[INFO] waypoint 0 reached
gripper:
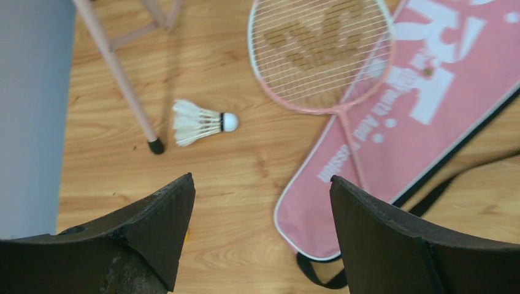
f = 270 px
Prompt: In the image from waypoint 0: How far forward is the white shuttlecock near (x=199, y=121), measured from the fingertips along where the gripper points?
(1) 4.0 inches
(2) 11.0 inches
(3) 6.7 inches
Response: (3)

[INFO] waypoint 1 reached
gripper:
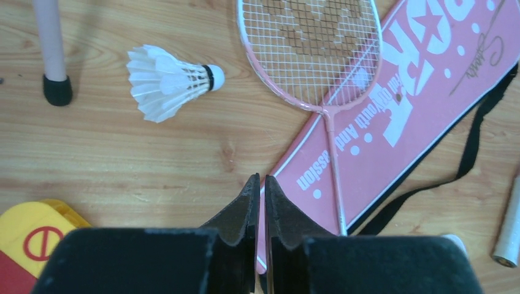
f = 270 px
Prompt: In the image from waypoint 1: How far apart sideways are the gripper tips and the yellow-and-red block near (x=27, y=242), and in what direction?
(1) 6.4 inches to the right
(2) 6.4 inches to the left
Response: (2)

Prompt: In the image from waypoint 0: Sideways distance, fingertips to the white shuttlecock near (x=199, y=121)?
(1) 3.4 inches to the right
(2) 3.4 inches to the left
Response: (2)

